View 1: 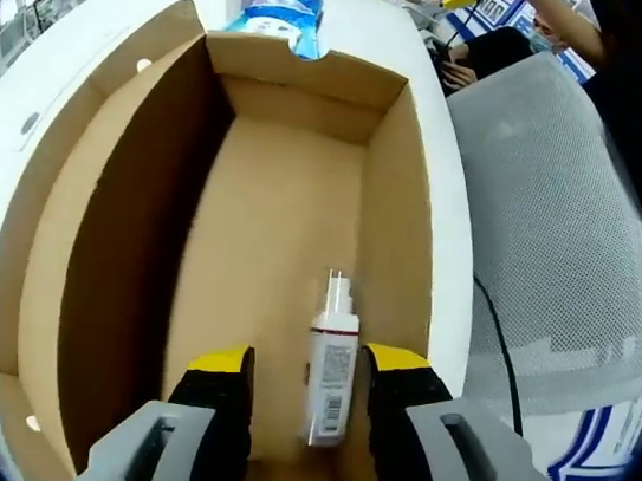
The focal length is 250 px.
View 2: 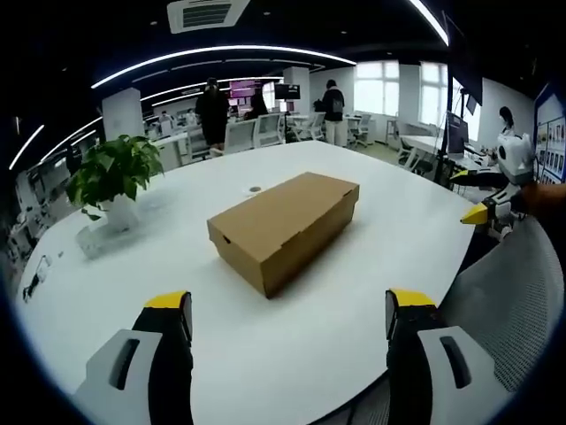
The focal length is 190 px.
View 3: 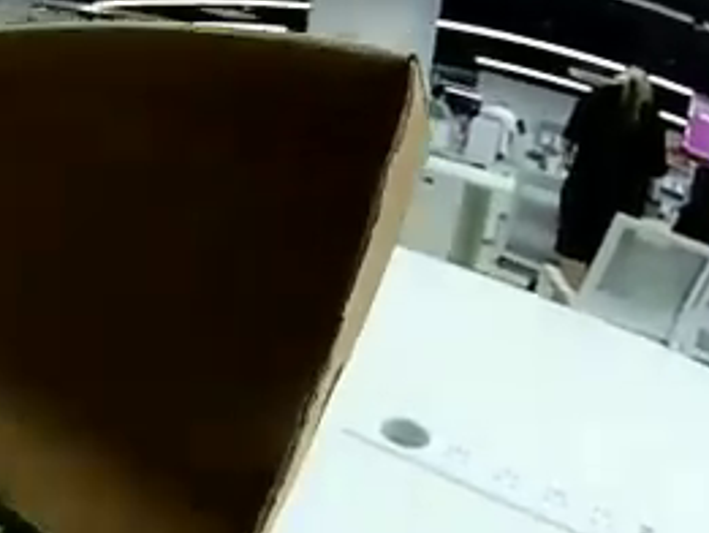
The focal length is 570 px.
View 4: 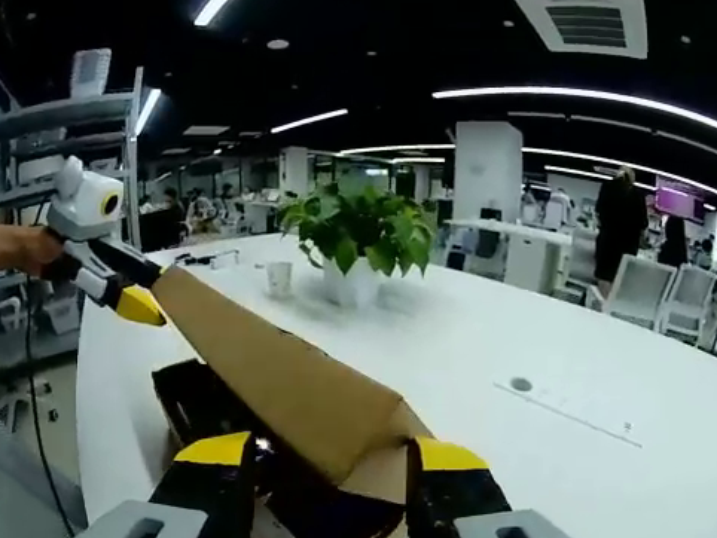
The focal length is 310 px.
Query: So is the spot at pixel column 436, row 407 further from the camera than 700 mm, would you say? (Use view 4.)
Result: No
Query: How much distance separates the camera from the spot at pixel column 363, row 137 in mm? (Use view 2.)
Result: 4418 mm
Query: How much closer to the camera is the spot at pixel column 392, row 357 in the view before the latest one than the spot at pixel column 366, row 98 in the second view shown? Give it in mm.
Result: 3974 mm
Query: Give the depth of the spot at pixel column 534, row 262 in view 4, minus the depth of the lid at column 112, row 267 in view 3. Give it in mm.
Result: 2595 mm
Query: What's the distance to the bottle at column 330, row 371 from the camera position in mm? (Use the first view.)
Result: 134 mm
